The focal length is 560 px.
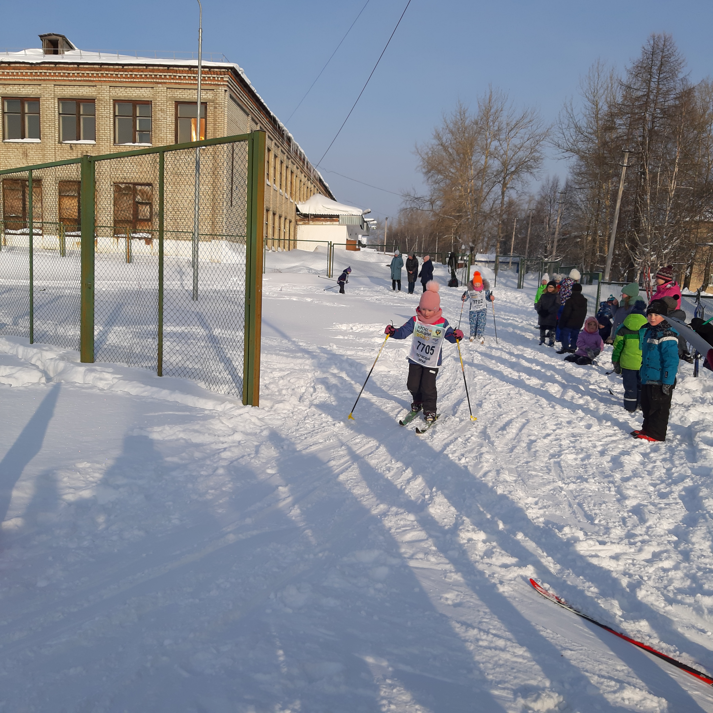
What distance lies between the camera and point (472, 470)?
5375 mm

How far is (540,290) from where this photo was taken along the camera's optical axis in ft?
48.6

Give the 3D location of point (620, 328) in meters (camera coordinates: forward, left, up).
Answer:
(8.32, -3.95, 0.42)

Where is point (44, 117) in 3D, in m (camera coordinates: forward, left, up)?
(28.62, 16.06, 12.30)

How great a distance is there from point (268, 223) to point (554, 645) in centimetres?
3599

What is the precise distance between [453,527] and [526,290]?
28.7 metres

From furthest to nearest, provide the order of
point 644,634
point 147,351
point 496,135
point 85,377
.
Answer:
point 496,135 > point 147,351 > point 85,377 > point 644,634

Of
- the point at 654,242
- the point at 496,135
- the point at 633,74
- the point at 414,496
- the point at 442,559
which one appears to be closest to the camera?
the point at 442,559

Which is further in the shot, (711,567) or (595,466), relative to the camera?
(595,466)

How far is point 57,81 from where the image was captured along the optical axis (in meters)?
28.3

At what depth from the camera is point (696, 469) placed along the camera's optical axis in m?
5.55

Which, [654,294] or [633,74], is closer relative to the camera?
[654,294]

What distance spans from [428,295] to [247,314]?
2235 mm

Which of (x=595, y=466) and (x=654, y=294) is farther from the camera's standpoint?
(x=654, y=294)

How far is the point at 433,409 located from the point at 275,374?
2.93 meters

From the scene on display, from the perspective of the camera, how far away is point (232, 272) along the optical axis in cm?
1862

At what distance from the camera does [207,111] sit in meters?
27.3

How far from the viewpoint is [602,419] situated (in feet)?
24.6

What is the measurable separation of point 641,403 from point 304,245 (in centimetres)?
3930

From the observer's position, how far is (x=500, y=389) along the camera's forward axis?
29.5 ft

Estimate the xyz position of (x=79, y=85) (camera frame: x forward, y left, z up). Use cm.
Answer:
(2816, 1400, 1374)

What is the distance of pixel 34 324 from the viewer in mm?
10891

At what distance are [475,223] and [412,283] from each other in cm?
1621
